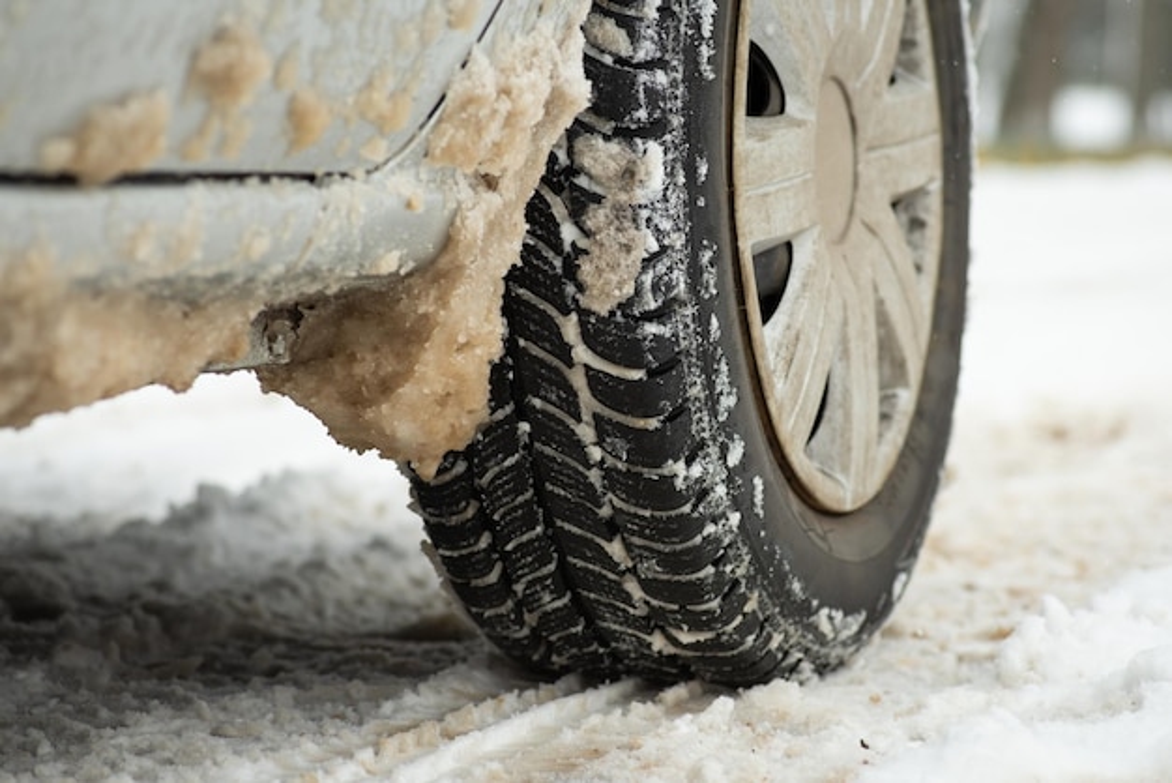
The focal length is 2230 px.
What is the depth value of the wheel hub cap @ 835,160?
About 129.0 centimetres
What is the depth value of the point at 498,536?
About 117.8 centimetres
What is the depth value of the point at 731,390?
About 112.6 centimetres
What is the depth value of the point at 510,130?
About 101.8 centimetres
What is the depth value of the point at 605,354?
About 108.6 centimetres
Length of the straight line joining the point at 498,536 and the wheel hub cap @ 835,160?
About 30.5 centimetres
